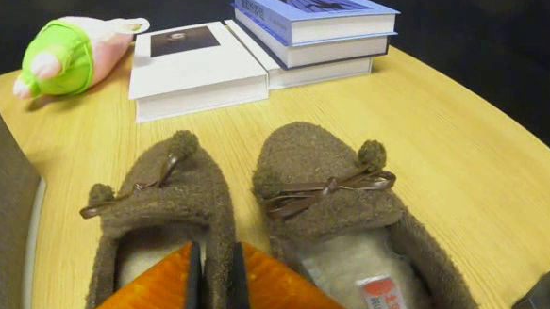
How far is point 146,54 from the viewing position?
0.41 m

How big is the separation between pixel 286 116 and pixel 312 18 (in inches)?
5.10

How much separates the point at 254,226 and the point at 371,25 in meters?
0.30

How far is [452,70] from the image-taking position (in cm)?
76.6

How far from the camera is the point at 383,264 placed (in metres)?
0.15

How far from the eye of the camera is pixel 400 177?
0.864ft

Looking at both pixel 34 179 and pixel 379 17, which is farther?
pixel 379 17

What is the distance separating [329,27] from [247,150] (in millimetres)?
187

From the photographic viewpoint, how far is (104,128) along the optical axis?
1.041ft

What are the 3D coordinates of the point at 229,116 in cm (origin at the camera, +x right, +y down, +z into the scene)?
(-5.1, -4.9, 34.3)

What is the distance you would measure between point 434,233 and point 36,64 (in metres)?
0.47

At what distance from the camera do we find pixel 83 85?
0.36m

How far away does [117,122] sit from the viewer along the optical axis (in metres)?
0.33

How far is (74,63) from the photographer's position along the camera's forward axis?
1.058 ft

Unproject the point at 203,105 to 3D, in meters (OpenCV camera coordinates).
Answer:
(-0.083, -0.066, 0.347)

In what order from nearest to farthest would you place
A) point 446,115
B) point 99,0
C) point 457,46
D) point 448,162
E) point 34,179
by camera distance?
1. point 34,179
2. point 448,162
3. point 446,115
4. point 99,0
5. point 457,46

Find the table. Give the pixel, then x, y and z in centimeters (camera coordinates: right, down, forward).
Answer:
(483, 145), at (24.4, -0.2, 29.9)

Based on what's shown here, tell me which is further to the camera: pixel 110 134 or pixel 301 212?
pixel 110 134
